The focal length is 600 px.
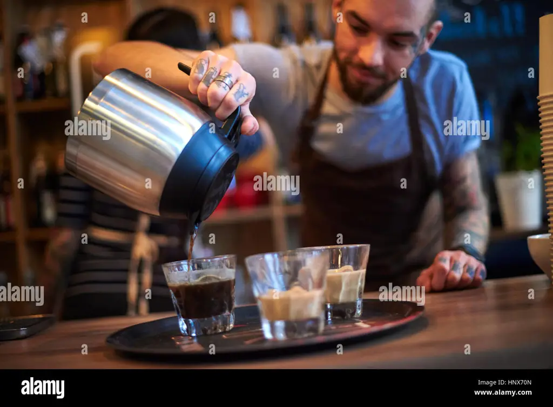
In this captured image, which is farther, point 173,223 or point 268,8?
point 268,8

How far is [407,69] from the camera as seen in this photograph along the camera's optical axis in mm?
1608

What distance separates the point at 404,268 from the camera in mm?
1716

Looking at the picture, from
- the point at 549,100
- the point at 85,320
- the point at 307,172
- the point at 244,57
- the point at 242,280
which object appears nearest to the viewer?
the point at 549,100

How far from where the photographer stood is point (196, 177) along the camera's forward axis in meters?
0.80

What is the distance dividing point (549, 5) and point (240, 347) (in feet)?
9.26

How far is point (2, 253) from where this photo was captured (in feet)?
9.72

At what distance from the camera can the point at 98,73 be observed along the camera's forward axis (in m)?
1.26

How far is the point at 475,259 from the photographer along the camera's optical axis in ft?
3.86

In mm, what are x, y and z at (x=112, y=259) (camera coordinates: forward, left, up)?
(2043, 558, -189)

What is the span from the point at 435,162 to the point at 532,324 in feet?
3.07

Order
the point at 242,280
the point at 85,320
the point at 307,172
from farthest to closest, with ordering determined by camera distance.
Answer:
the point at 242,280 → the point at 307,172 → the point at 85,320

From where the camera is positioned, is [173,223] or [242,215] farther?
[242,215]

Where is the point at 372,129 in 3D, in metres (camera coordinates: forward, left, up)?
(1.62, -0.26, 0.20)

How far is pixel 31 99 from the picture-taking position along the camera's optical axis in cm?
284

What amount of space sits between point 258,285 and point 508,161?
7.04ft

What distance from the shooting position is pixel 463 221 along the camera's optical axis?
57.1 inches

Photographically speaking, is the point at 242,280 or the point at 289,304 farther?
the point at 242,280

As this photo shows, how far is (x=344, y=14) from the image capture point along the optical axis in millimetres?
1349

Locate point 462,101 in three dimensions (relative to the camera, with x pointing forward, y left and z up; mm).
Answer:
(1631, -504, 277)

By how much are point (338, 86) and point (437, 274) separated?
2.24 ft

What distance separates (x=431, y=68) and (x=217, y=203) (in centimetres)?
96

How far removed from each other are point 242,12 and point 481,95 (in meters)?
1.15
